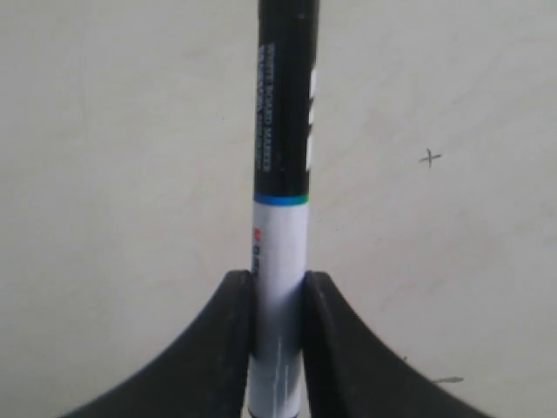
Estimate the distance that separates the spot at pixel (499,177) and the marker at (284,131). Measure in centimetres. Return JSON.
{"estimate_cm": 14.0}
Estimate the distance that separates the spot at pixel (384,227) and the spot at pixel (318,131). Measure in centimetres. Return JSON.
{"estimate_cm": 5.8}
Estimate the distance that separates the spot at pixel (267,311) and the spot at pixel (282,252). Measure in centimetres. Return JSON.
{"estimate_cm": 1.6}
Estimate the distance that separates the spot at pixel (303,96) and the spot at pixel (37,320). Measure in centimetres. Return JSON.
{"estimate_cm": 22.9}
